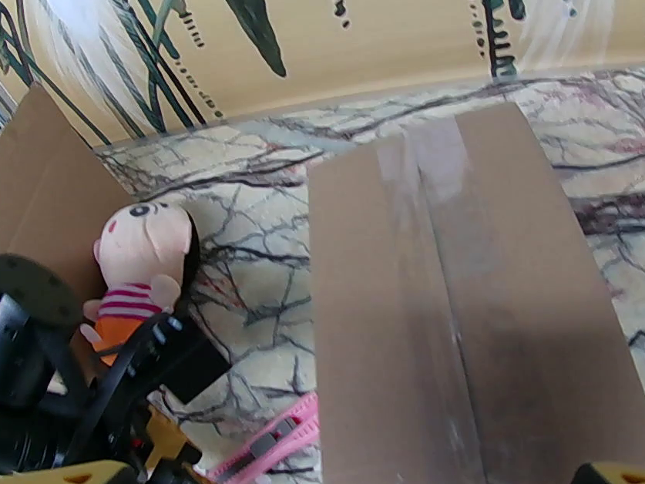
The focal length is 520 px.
Input: fingertips to the pink cutter seen at (289, 431) under 13 cm? Write 1 for yes and 0 for no.
Output: 0
Input: you're the gripper. is the box seen at (474, 360) less than 7 cm from your fingertips? Write 1 for yes and 0 for no.
Output: 0
